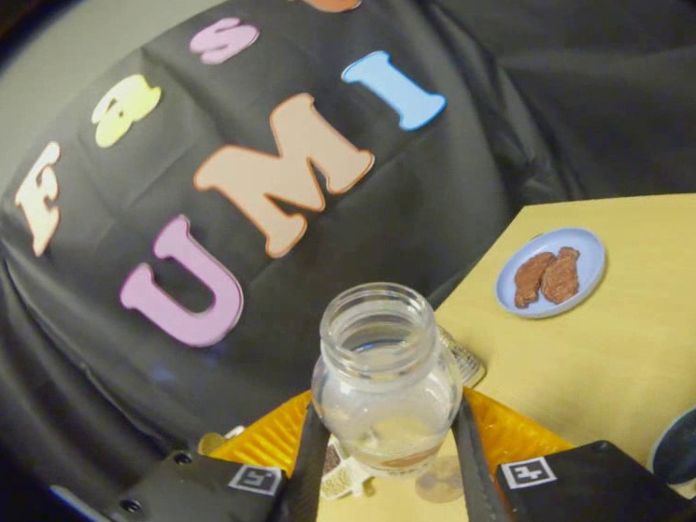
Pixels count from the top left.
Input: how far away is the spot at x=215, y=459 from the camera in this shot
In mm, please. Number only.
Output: 70
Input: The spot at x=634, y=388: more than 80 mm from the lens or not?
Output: Yes.
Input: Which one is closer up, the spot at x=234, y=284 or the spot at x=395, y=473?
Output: spot at x=395, y=473
